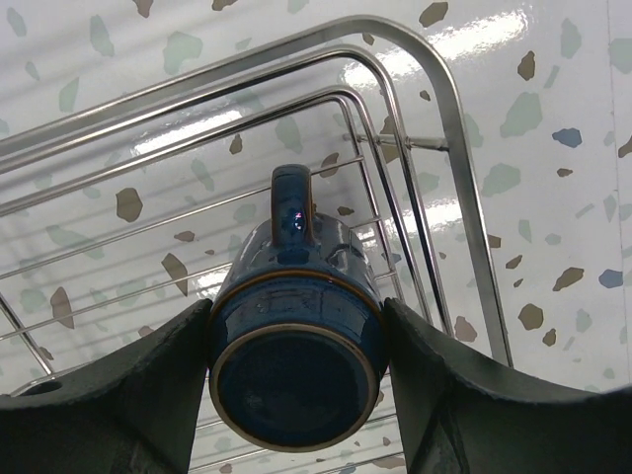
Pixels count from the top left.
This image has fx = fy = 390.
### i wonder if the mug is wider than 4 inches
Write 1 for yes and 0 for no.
0

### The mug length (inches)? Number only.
3.5

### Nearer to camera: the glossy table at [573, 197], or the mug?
mug

